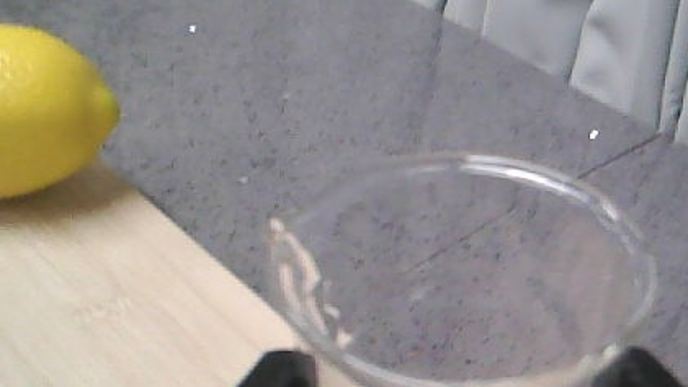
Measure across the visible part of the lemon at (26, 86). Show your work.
Physical size ~ 5.8 cm
Opposite edges: (26, 28), (26, 191)
Size in the image = 191 - 28 = 163 px
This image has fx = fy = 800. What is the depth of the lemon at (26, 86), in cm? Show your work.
Distance from the camera = focal length * physical size / size in the image = 800 * 5.8 / 163 = 28.5 cm
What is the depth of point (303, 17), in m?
0.563
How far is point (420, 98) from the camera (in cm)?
49.8
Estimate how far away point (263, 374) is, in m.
0.104
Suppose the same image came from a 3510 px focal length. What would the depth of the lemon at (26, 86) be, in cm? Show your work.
Distance from the camera = focal length * physical size / size in the image = 3510 * 5.8 / 163 = 124.9 cm
